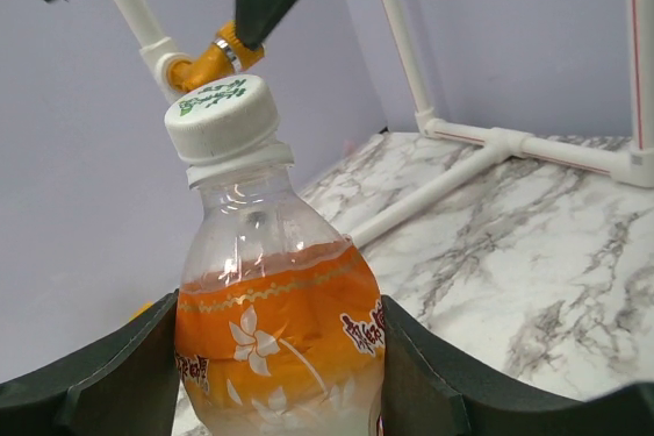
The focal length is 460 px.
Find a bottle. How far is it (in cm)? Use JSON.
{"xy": [279, 327], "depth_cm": 10.5}
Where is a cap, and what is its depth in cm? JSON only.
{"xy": [220, 123], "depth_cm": 11.1}
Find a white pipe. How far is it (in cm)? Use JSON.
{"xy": [408, 63], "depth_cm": 74.2}
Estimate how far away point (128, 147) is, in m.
0.667
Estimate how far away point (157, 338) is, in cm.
11.6
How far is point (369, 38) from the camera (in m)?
0.847
